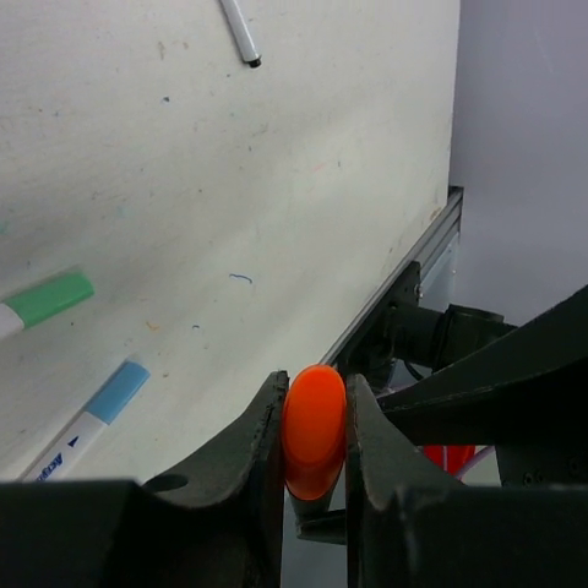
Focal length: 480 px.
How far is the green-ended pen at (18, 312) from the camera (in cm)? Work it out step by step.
Physical size ≈ 1.3 cm
Endpoints: (11, 296), (25, 328)
Apparent size = sqrt((25 - 11)^2 + (328 - 296)^2) = 35 px
Distance = focal length * physical size / apparent size = 480 * 1.3 / 35 = 17.8 cm
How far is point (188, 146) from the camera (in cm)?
23.9
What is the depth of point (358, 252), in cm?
45.6
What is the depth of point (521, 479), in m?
0.171
